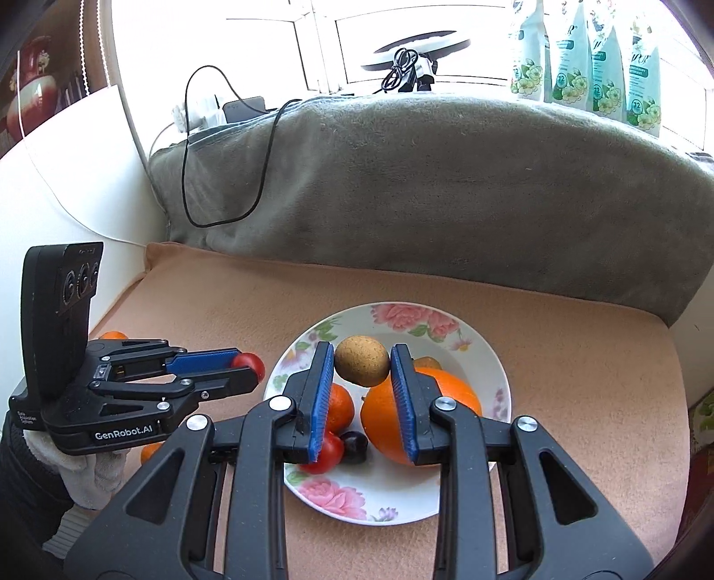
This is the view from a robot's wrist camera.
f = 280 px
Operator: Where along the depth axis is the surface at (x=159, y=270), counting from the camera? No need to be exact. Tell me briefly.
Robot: Maybe 42 cm.
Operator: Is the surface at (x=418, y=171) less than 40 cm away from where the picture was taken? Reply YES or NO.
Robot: YES
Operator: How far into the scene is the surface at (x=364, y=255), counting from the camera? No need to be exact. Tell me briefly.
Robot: Roughly 28 cm.
